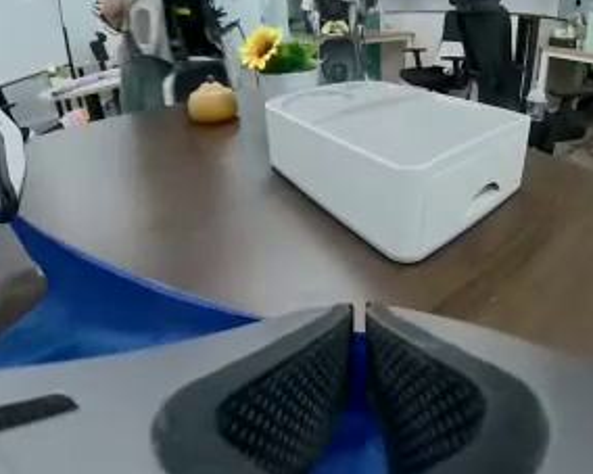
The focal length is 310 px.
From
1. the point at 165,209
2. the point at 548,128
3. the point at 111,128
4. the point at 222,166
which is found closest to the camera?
the point at 165,209

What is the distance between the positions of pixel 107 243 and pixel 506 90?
1.462 metres

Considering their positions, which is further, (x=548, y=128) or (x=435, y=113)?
(x=548, y=128)

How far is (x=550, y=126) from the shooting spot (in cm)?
105.6

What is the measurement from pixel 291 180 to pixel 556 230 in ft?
0.952

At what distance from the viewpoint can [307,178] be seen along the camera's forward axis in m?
0.328

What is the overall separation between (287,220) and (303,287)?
0.091 metres

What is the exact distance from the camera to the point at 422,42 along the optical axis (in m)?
2.448

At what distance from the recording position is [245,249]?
291 mm

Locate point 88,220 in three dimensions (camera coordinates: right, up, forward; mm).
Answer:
(-245, 9, 358)

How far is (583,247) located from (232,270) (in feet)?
1.007

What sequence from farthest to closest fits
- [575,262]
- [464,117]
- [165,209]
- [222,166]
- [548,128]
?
[548,128]
[222,166]
[165,209]
[464,117]
[575,262]

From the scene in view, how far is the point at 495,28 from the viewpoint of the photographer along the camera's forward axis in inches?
35.25

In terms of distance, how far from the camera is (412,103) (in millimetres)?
340

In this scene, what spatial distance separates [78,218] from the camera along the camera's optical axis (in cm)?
36.4

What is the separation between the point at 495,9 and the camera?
0.839 meters

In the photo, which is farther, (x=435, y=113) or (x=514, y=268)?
(x=435, y=113)

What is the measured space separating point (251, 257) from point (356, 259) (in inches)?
3.52

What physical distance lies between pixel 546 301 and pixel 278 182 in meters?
0.302

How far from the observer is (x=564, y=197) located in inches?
10.69

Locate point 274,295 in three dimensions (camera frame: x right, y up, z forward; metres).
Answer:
(-0.017, -0.044, 0.245)

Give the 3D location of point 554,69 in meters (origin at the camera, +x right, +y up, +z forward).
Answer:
(2.211, 1.351, 1.874)

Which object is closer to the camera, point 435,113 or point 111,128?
point 435,113
